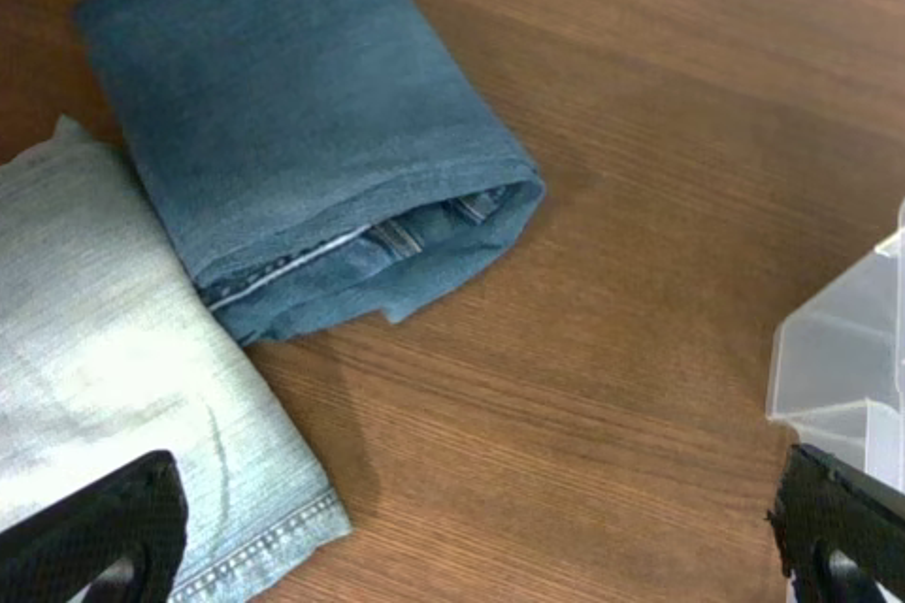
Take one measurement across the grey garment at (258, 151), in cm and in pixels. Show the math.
Actual size ~ 18.0 cm
Edges: (156, 204), (447, 55)
Apparent size = sqrt((447 - 156)**2 + (204 - 55)**2) = 327 px
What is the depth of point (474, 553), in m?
0.31
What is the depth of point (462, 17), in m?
0.43
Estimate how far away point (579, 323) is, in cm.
35.8
